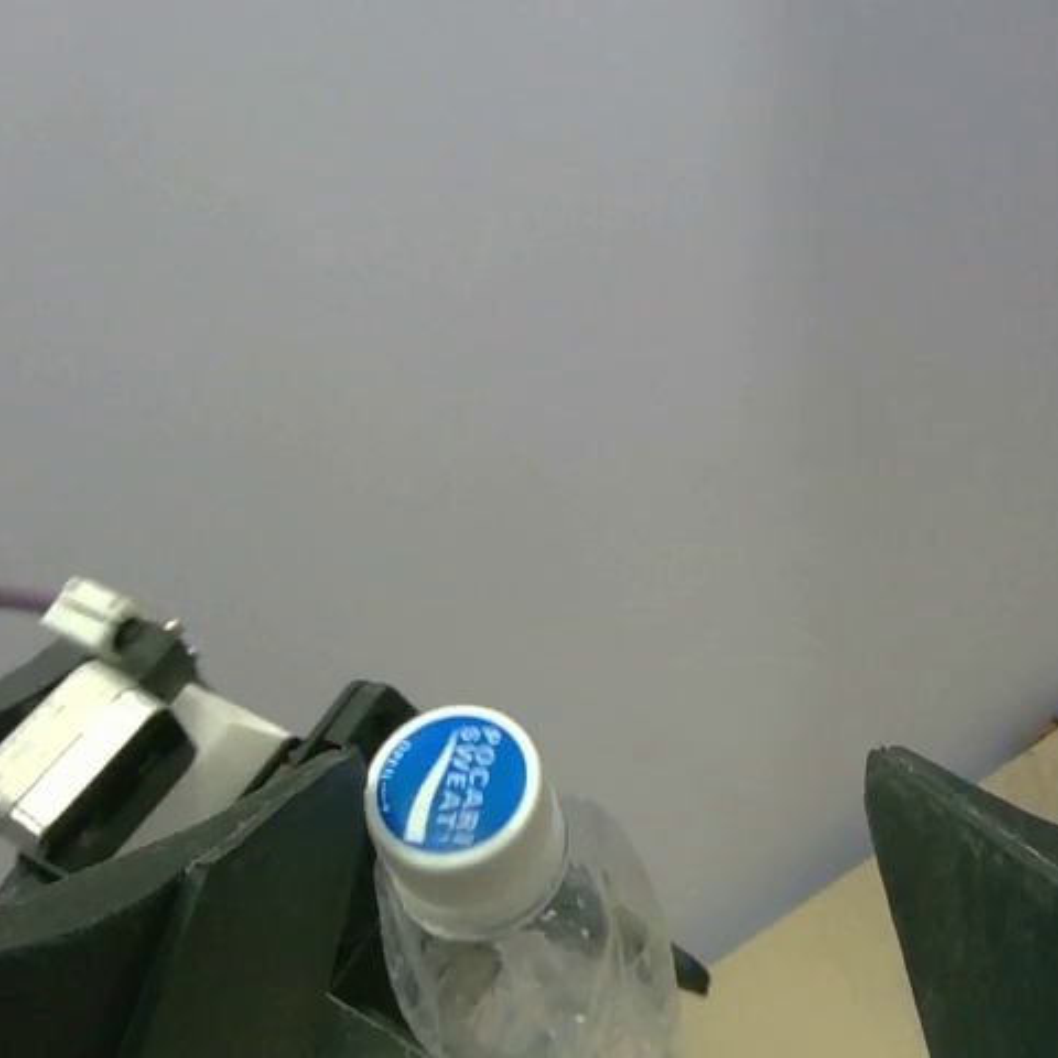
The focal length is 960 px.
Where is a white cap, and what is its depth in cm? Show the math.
Position in the image: (461, 803)
Endpoints: (421, 715), (508, 927)
Size in the image = √((508 − 421)² + (927 − 715)²) = 229 px
Actual size ≈ 3.8 cm
Distance from the camera = focal length × actual size ÷ size in the image = 960 × 3.8 ÷ 229 = 15.9 cm
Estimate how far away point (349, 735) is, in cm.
26.4
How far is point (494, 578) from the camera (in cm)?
66.8
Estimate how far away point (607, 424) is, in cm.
65.9
